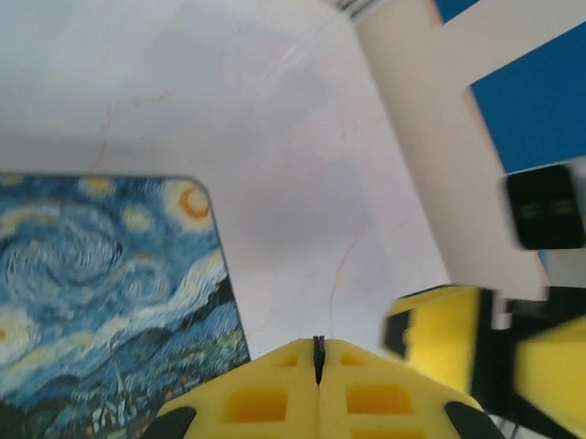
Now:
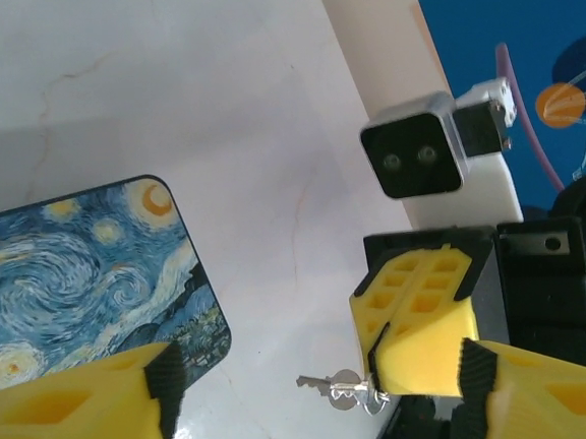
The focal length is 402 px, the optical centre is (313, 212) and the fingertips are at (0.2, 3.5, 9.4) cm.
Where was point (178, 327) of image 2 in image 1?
[193, 342]
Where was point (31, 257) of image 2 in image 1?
[54, 222]
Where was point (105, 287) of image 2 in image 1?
[122, 274]
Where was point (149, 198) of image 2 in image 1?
[186, 199]
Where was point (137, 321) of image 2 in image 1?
[149, 321]
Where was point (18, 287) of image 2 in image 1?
[32, 248]
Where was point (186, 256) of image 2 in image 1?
[215, 267]
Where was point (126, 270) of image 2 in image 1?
[149, 263]
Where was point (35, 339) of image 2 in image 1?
[33, 310]
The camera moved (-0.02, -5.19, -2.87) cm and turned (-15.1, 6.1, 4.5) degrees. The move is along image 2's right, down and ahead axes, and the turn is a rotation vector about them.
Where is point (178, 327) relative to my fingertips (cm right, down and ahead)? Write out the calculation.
In image 1: (193, 342)
Lens distortion: small
With the camera's turn undone = (193, 342) rotated by (15.1, -6.1, -4.5) degrees = (159, 245)
Parallax in y = 245 − 327 = -82 px
Pixels from centre = 245 − 212 = 33 px
Depth = (focal length × move down − pixels from centre × move ahead) / parallax = (402 × (-5.19) − 33 × (-2.87)) / (-82) = (-2086.38 − (-94.71)) / (-82) = -1991.67 / (-82) = 24.3 cm
Right of the camera = (x − centre x) × depth / focal length = (178 − 313) × 24.3 / 402 = -8.2 cm
Down from the camera = (y − centre y) × depth / focal length = (327 − 212) × 24.3 / 402 = 7.0 cm
From the fingertips = (right, down, depth) − fingertips = (-8.2, 7.0, 24.3) − (0.2, 3.5, 9.4) = (-8.4, 3.5, 14.9) cm
Would the fingertips close on that exact spot? no
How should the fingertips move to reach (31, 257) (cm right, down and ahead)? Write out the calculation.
In image 1: (54, 222)
Lens distortion: small
With the camera's turn undone = (54, 222) rotated by (15.1, -6.1, -4.5) degrees = (-21, 135)
Parallax in y = 135 − 257 = -122 px
Pixels from centre = 135 − 212 = -77 px
Depth = (focal length × move down − pixels from centre × move ahead) / parallax = (402 × (-5.19) − (-77) × (-2.87)) / (-122) = (-2086.38 − 220.99) / (-122) = -2307.37 / (-122) = 18.9 cm
Right of the camera ≈ -13.5 cm
Down from the camera ≈ 2.1 cm
From the fingertips = (right, down, depth) − fingertips = (-13.5, 2.1, 18.9) − (0.2, 3.5, 9.4) = (-13.7, -1.4, 9.5) cm
Would the fingertips close on that exact spot? no
